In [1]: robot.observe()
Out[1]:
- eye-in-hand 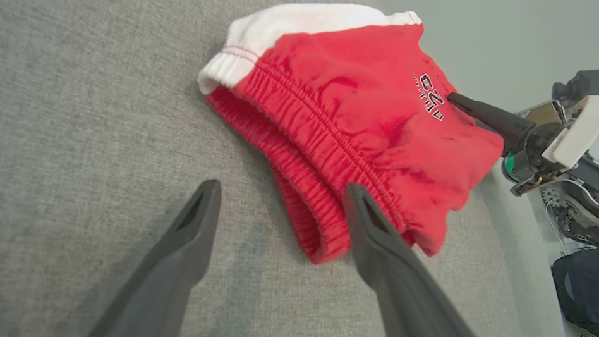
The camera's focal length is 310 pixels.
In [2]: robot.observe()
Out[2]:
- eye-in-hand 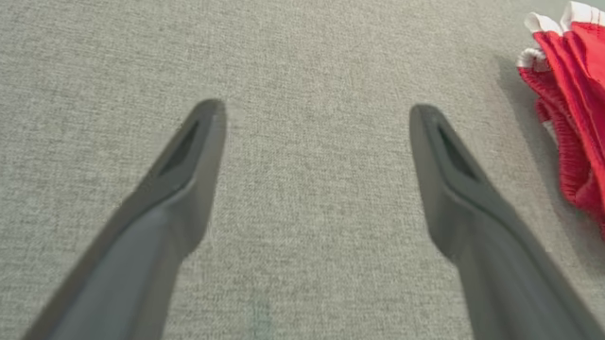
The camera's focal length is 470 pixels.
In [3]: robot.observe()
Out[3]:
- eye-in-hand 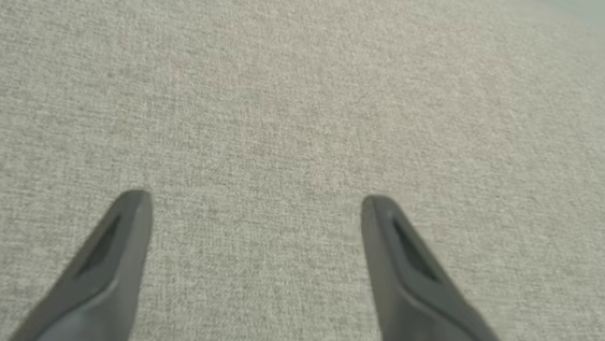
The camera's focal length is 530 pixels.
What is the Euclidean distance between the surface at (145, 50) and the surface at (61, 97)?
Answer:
1.6 in
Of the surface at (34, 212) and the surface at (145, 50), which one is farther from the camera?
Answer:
the surface at (145, 50)
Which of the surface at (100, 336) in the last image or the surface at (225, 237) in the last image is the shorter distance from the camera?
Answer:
the surface at (100, 336) in the last image
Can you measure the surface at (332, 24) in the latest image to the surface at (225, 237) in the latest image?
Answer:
5.4 in
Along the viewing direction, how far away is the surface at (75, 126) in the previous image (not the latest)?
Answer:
6.5 in
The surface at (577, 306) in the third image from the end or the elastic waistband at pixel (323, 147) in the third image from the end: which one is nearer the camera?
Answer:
the elastic waistband at pixel (323, 147) in the third image from the end
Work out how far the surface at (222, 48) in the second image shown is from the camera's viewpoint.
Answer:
8.2 in
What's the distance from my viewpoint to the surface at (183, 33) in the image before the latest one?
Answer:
8.1 in
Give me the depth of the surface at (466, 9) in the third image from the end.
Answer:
27.7 in
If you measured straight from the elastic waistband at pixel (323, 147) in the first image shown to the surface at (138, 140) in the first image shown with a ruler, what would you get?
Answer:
2.7 in
